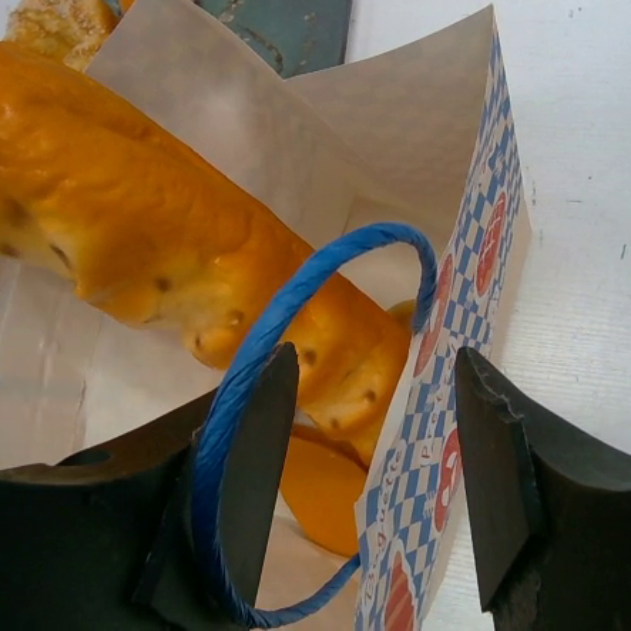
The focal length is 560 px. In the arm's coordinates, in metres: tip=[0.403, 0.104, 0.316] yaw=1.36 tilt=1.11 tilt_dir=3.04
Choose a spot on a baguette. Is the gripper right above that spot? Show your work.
Baguette: at (63, 181)
Where the gripper would land: (373, 359)
Error right in the picture ≈ -0.101 m
Error up in the picture ≈ 0.057 m
Picture right, in the arm's axes = (cos(yaw), sin(yaw)) = (cos(1.36), sin(1.36)) = (0.209, 0.978)
Picture up, in the arm's axes = (-sin(yaw), cos(yaw)) = (-0.978, 0.209)
Move = error right * picture right + error up * picture up = -0.101 * (0.209, 0.978) + 0.057 * (-0.978, 0.209) = (-0.077, -0.087) m
Target = tip + move = (0.403, 0.104) + (-0.077, -0.087) = (0.326, 0.017) m
Distance to move = sqrt((-0.077)^2 + (-0.087)^2) = 0.116 m
Lined up (within 0.02 m)? 0.116 >= 0.02, so no
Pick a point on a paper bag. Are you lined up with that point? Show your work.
Paper bag: at (420, 96)
Where the gripper would land: (373, 359)
Error right in the picture ≈ 0.003 m
Error up in the picture ≈ 0.112 m
Picture right, in the arm's axes = (cos(yaw), sin(yaw)) = (cos(1.36), sin(1.36)) = (0.209, 0.978)
Picture up, in the arm's axes = (-sin(yaw), cos(yaw)) = (-0.978, 0.209)
Move = error right * picture right + error up * picture up = 0.003 * (0.209, 0.978) + 0.112 * (-0.978, 0.209) = (-0.109, 0.026) m
Target = tip + move = (0.403, 0.104) + (-0.109, 0.026) = (0.294, 0.130) m
Distance to move = sqrt((-0.109)^2 + 0.026^2) = 0.112 m
Lined up (within 0.02 m)? 0.112 >= 0.02, so no
